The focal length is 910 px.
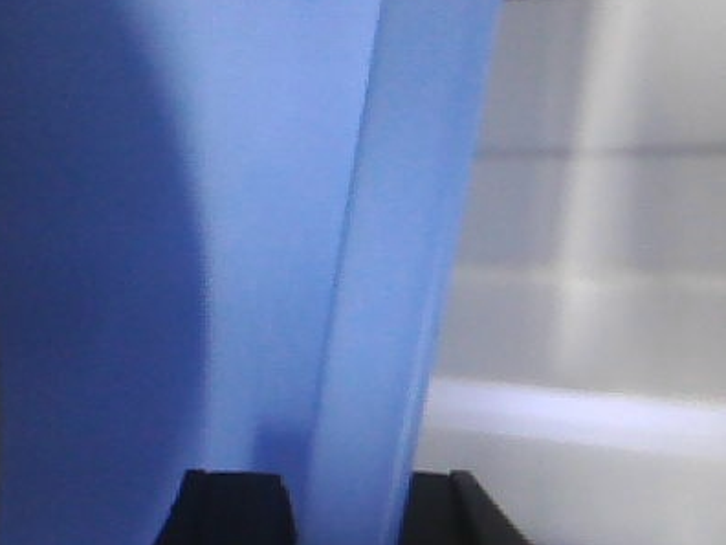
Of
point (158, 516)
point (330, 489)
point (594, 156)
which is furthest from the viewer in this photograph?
point (594, 156)

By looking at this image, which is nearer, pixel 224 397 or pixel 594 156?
pixel 224 397

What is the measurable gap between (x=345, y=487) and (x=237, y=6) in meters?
0.091

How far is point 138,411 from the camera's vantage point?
0.496 feet

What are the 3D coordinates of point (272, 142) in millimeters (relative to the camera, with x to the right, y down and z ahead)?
(-15, -22, 152)

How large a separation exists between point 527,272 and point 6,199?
108mm

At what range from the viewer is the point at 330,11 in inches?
5.93

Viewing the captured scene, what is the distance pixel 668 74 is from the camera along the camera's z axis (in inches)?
7.67

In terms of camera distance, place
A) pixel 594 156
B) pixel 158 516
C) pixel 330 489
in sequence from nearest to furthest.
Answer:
pixel 330 489 < pixel 158 516 < pixel 594 156

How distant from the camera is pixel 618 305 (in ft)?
0.635

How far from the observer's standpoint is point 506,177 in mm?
200

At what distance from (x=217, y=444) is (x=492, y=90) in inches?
3.54

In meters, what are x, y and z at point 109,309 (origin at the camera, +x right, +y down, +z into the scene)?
(-0.043, 0.006, 0.154)

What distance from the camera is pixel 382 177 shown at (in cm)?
9.7

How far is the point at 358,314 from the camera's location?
0.316 feet

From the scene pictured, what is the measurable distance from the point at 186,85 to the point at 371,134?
0.066 meters

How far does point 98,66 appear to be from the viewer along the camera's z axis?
0.155 meters

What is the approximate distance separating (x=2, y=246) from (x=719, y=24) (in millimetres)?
149

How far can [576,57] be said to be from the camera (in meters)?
0.198

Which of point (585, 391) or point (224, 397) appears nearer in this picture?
point (224, 397)

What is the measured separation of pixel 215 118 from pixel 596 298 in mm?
91

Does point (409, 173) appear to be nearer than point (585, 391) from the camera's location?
Yes

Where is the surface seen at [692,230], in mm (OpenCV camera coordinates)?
(67, -9, 190)
